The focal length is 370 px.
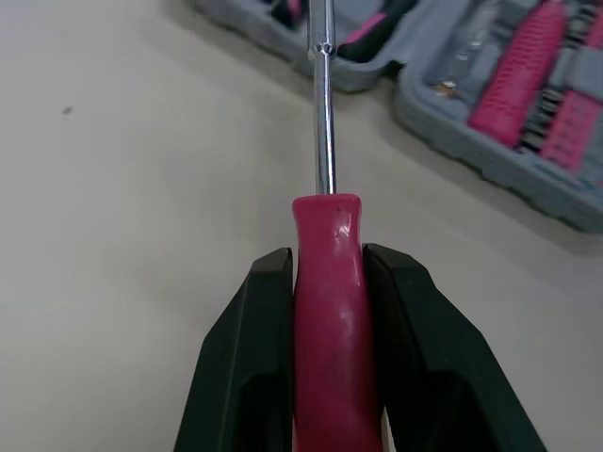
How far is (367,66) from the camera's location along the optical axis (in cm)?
15.5

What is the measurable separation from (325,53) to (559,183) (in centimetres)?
10.3

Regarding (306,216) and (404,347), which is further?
(306,216)

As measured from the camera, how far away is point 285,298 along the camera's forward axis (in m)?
0.07

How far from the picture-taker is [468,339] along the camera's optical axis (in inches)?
2.40

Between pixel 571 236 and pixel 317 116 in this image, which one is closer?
pixel 317 116

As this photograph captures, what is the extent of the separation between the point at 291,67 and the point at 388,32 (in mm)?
46

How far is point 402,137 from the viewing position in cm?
16.5

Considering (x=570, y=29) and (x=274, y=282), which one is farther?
(x=570, y=29)

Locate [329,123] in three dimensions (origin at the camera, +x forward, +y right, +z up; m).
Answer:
(0.105, 0.008, 0.029)

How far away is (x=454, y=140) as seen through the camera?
0.15 meters

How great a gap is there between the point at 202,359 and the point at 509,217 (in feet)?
0.47

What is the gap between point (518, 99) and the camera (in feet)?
0.50

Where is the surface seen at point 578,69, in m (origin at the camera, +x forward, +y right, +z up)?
(0.161, 0.121, 0.070)

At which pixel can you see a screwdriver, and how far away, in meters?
[325, 282], 0.082 meters

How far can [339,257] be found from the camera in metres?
0.09

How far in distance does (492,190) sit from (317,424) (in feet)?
0.42

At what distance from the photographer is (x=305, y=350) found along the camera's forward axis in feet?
0.25
